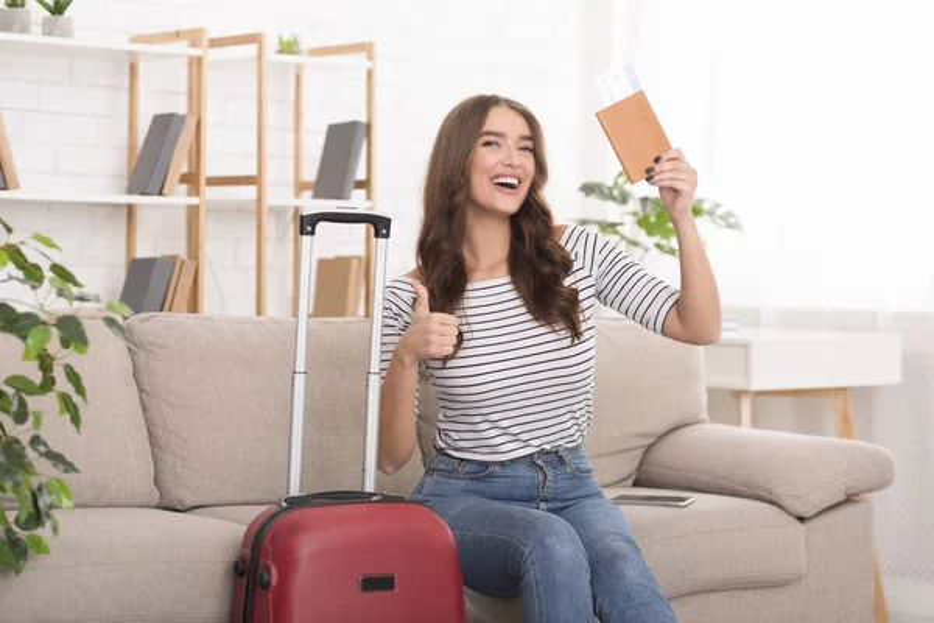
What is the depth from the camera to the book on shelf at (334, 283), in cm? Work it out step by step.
Opposite edges: (338, 256), (338, 317)
True size across the view ≈ 19.1 cm
Apparent size = 317 - 256 = 61 px
Focal length ≈ 1490 px
Depth = focal length * true size / apparent size = 1490 * 19.1 / 61 = 466.5 cm
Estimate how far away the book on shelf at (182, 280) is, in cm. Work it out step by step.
Opposite edges: (181, 256), (178, 313)
True size across the view ≈ 16.2 cm
Apparent size = sqrt((181 - 178)^2 + (313 - 256)^2) = 57 px
Depth = focal length * true size / apparent size = 1490 * 16.2 / 57 = 423.5 cm
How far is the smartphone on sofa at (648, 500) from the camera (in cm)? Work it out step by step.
Opposite edges: (611, 500), (694, 500)
True size across the view ≈ 16.1 cm
Apparent size = 694 - 611 = 83 px
Depth = focal length * true size / apparent size = 1490 * 16.1 / 83 = 289.0 cm
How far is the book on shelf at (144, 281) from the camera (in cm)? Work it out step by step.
Opposite edges: (147, 257), (147, 312)
True size across the view ≈ 15.8 cm
Apparent size = 312 - 257 = 55 px
Depth = focal length * true size / apparent size = 1490 * 15.8 / 55 = 428.0 cm
